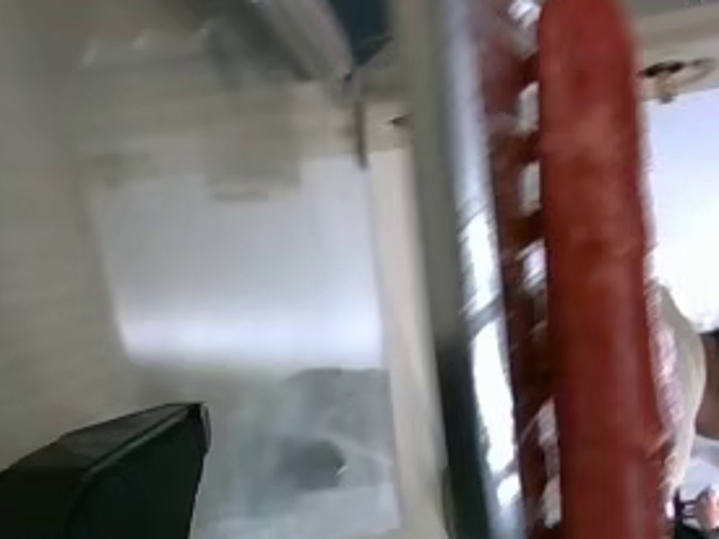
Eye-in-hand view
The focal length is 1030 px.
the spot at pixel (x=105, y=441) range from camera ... 8.7 cm
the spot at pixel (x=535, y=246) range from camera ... 13.9 cm
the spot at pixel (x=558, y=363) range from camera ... 13.8 cm
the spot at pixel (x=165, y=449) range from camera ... 9.2 cm
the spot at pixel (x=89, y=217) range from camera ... 20.4 cm
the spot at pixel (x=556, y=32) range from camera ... 14.3 cm
